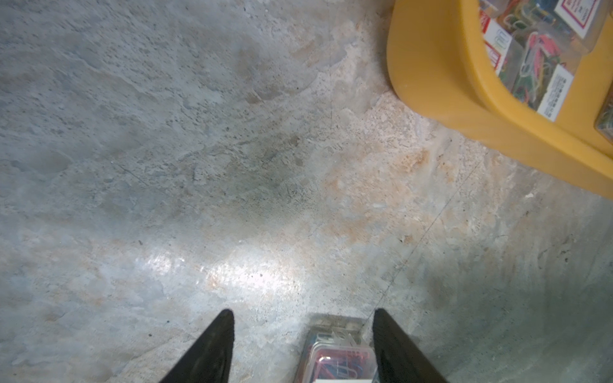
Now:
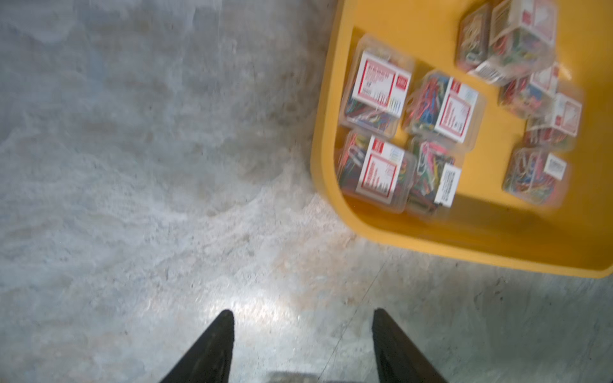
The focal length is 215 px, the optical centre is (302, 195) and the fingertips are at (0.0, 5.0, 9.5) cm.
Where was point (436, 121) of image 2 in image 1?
[557, 1]
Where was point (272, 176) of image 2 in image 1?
[332, 61]
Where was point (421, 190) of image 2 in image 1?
[521, 99]
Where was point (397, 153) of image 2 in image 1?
[503, 38]
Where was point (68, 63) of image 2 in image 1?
out of view
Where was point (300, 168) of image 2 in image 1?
[368, 56]
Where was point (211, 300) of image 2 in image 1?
[247, 216]
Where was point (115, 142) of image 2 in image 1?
out of view
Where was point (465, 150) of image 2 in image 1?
[582, 52]
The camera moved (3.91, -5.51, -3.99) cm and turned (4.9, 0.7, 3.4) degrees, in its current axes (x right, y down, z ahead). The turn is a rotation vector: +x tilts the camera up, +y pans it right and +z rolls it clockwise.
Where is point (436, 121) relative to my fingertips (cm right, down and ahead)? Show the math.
In image 1: (557, 1)
Lens distortion: small
Without the rotation = (557, 1) rotated by (-4.9, -0.7, -3.4) degrees = (523, 21)
Disparity in y = 21 − 121 = -100 px
Pixels from centre = 21 − 195 = -174 px
Depth = (focal length × move down − pixels from centre × move ahead) ÷ disparity = (215 × (-5.51) − (-174) × (-3.99)) ÷ (-100) = (-1184.65 − 694.26) ÷ (-100) = -1878.91 ÷ (-100) = 18.8 cm
Right of the camera ≈ 11.7 cm
Down from the camera ≈ -6.0 cm
From the fingertips = (right, down, depth) − fingertips = (11.7, -6.0, 18.8) − (0.0, 5.0, 9.5) = (11.7, -11.0, 9.3) cm
Between the fingers? no
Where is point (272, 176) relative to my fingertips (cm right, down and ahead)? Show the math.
In image 1: (332, 61)
Lens distortion: small
Without the rotation = (332, 61) rotated by (-4.9, -0.7, -3.4) degrees = (321, 84)
Disparity in y = 84 − 176 = -92 px
Pixels from centre = 84 − 195 = -111 px
Depth = (focal length × move down − pixels from centre × move ahead) ÷ disparity = (215 × (-5.51) − (-111) × (-3.99)) ÷ (-92) = (-1184.65 − 442.89) ÷ (-92) = -1627.54 ÷ (-92) = 17.7 cm
Right of the camera ≈ -2.4 cm
Down from the camera ≈ -1.4 cm
From the fingertips = (right, down, depth) − fingertips = (-2.4, -1.4, 17.7) − (0.0, 5.0, 9.5) = (-2.4, -6.4, 8.2) cm
Between the fingers? no
